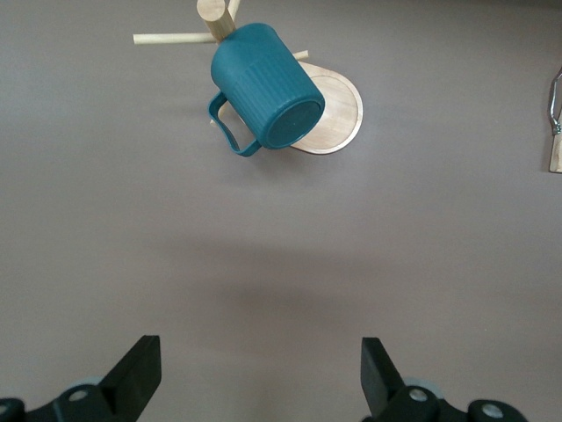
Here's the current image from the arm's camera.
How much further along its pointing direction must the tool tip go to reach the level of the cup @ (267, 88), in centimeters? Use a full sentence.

Ignoring sideways offset, the cup @ (267, 88) is ahead of the fingertips along the tool axis by 16.4 cm.

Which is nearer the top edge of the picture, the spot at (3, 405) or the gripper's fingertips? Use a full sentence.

The gripper's fingertips are nearer the top of the picture than the spot at (3, 405).

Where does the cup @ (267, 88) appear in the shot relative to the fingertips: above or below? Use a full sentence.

In the shot, the cup @ (267, 88) is above the fingertips.

